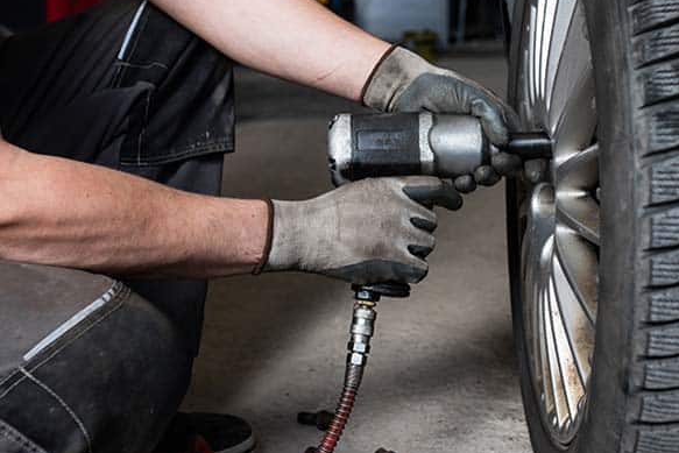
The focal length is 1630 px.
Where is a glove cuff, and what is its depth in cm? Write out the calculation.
Position in the image: (268, 239)
Edges: (260, 274), (271, 202)
Size in the image = √((271 − 260)² + (274 − 202)²) = 73 px
Physical size ≈ 7.4 cm
Depth = focal length × physical size / size in the image = 1630 × 7.4 / 73 = 165.2 cm
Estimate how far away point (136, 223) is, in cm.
157.7
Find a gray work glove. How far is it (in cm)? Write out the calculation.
Position in the image: (361, 229)
Edges: (270, 248), (459, 206)
Size in the image = √((459 − 270)² + (248 − 206)²) = 194 px
Physical size ≈ 20.0 cm
Depth = focal length × physical size / size in the image = 1630 × 20.0 / 194 = 168.0 cm
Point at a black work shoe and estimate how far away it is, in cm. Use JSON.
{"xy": [216, 436], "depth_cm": 188.1}
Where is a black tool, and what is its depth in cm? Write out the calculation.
Position in the image: (417, 147)
Edges: (329, 147), (550, 144)
Size in the image = √((550 − 329)² + (147 − 144)²) = 221 px
Physical size ≈ 22.9 cm
Depth = focal length × physical size / size in the image = 1630 × 22.9 / 221 = 168.9 cm
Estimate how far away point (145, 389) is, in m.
1.589
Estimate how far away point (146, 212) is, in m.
1.583
